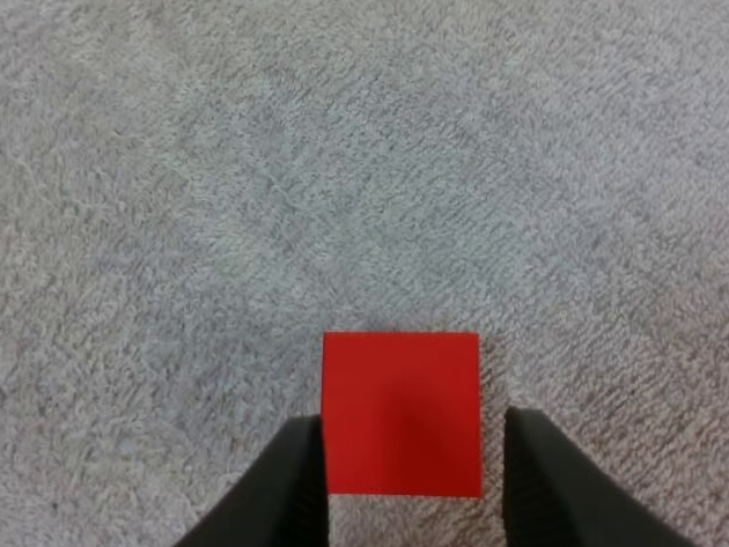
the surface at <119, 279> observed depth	21 centimeters
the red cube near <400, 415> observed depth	16 centimeters
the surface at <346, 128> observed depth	21 centimeters
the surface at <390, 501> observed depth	18 centimeters
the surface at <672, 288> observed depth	19 centimeters
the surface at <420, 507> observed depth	18 centimeters
